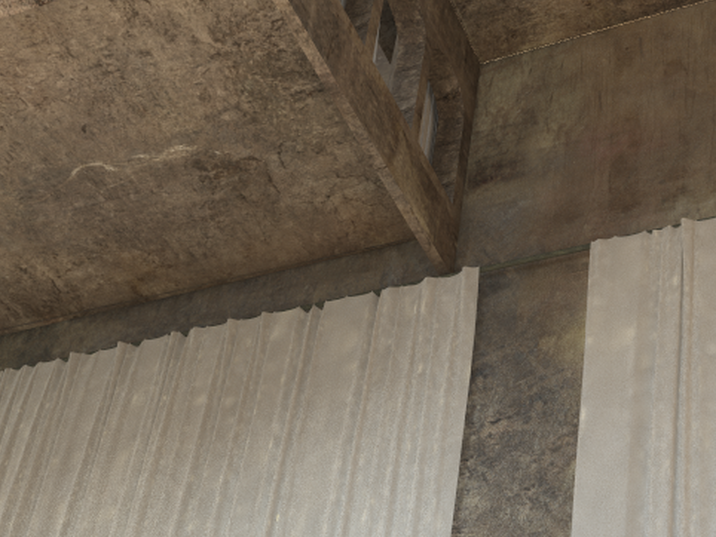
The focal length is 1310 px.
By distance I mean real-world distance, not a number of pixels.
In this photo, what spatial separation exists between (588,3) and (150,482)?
19.5 feet

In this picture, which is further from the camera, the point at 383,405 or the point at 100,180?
the point at 100,180

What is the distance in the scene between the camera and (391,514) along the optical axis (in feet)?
32.2

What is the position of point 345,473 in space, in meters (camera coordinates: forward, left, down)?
(10.31, 0.11, 1.61)

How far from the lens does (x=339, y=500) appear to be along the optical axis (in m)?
10.1

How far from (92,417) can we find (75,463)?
0.50 m

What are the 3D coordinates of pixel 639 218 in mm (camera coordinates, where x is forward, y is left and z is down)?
(10951, -2326, -415)

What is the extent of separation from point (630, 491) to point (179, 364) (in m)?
4.76

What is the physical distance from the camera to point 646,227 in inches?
427

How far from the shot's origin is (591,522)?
893 centimetres

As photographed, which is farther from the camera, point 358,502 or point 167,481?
point 167,481

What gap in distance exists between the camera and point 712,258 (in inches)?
396

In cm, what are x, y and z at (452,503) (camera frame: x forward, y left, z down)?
(964, -69, 173)

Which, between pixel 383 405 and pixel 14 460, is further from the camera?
pixel 14 460

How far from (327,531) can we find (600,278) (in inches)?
116

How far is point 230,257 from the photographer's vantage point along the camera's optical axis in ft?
41.3

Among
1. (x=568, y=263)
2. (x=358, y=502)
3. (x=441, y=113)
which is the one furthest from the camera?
(x=441, y=113)

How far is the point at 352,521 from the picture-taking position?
997cm

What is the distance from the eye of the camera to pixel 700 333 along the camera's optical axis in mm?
9631

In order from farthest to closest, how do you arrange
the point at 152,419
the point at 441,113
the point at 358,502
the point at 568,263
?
the point at 441,113, the point at 152,419, the point at 568,263, the point at 358,502

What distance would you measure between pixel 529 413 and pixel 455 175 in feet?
9.20

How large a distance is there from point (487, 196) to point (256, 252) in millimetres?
2217

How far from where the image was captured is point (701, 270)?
1004 centimetres
